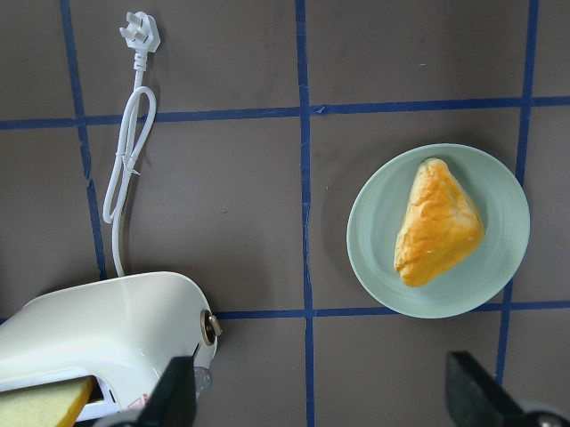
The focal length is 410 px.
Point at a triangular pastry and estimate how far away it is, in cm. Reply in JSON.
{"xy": [442, 230], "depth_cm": 42.0}
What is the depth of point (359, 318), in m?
0.499
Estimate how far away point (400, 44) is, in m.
0.425
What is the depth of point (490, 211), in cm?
45.4
